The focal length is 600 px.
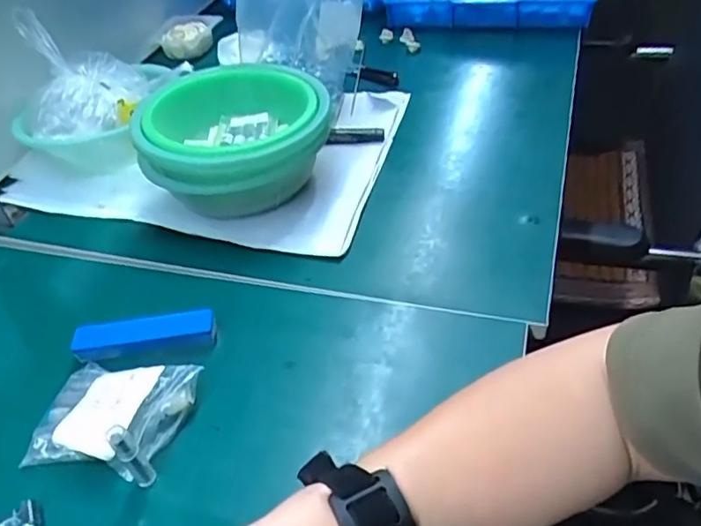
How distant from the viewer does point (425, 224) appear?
551 mm

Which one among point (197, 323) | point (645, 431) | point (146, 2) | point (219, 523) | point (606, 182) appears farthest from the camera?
point (606, 182)

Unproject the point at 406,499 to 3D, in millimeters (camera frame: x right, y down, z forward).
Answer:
(29, 121, 306)

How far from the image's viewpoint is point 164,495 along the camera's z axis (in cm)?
38.5

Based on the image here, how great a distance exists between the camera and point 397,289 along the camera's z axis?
49.3 cm

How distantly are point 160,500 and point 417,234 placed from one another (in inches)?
12.04

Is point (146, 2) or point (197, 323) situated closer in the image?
point (197, 323)

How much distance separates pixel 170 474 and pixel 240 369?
8.9 centimetres

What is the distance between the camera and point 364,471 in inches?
12.32

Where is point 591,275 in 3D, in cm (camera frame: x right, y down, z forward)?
(34.3, 1.8, 86.6)

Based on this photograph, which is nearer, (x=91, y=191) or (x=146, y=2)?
(x=91, y=191)

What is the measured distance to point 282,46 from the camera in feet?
2.561

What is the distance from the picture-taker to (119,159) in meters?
0.623

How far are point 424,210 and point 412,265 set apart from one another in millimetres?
76

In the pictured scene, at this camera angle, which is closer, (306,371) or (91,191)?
(306,371)

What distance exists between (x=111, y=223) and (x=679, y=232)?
94.1 cm

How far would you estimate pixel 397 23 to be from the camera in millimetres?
851

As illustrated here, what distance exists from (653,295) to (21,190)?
0.819 metres

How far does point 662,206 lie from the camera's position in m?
1.035

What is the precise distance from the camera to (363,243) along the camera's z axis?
0.529 m

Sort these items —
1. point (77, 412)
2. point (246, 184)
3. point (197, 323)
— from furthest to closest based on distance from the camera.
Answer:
point (246, 184) → point (197, 323) → point (77, 412)

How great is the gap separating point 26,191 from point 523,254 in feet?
1.730

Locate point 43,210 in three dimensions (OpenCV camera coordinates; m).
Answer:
(-0.338, -0.058, 0.647)
